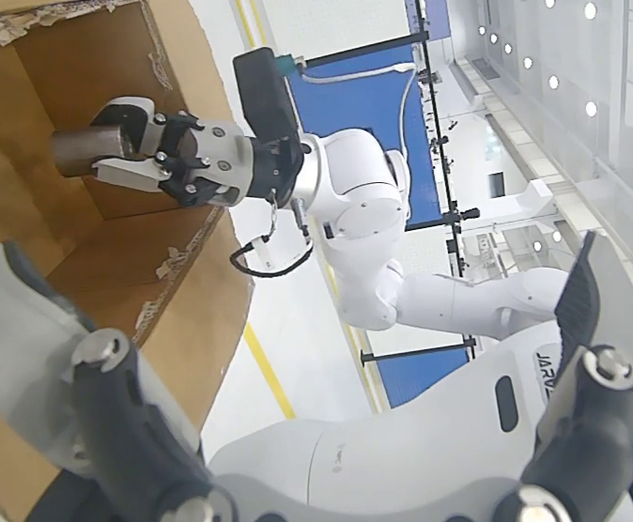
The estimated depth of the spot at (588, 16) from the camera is 5.63 m.
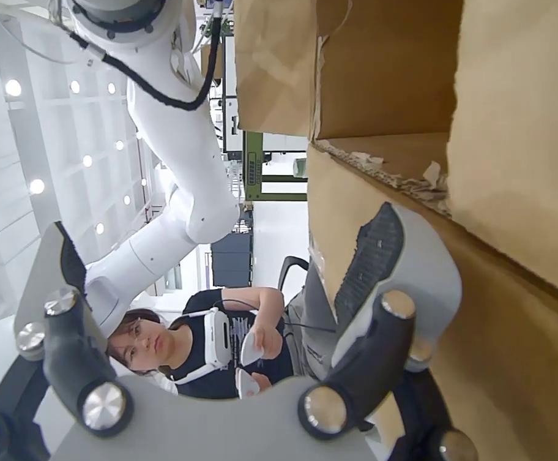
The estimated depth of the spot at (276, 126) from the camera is 0.32 m.
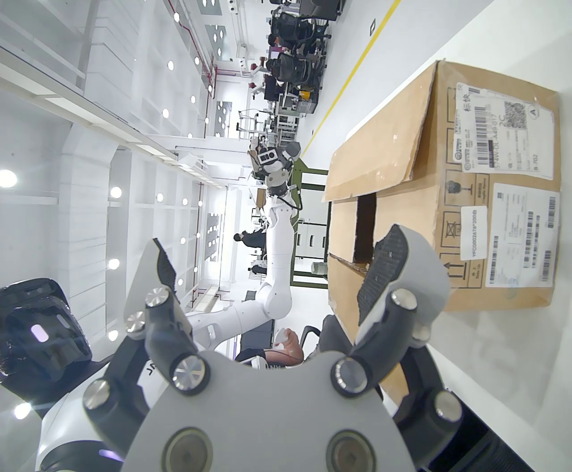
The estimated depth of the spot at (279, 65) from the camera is 3.83 m.
